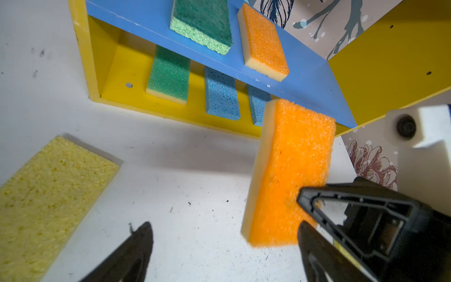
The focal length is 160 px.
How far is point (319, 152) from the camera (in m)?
0.146
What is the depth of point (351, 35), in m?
0.528
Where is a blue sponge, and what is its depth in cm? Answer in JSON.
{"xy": [220, 94], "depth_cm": 34.5}
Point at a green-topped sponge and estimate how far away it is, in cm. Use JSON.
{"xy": [169, 78], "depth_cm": 28.7}
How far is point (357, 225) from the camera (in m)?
0.148
